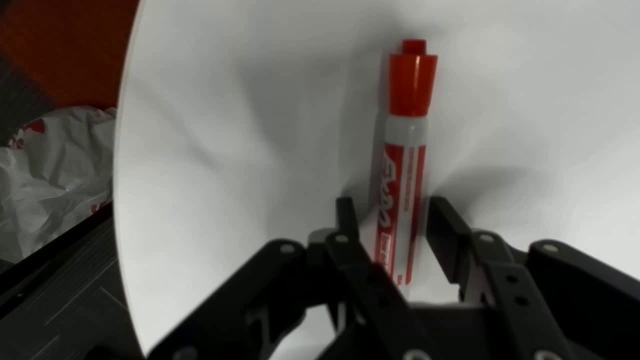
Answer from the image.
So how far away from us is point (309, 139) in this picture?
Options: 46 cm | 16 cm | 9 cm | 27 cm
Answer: 16 cm
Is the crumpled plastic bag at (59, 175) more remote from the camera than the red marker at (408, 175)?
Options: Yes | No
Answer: Yes
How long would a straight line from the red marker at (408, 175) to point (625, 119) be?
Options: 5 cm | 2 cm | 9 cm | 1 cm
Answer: 9 cm
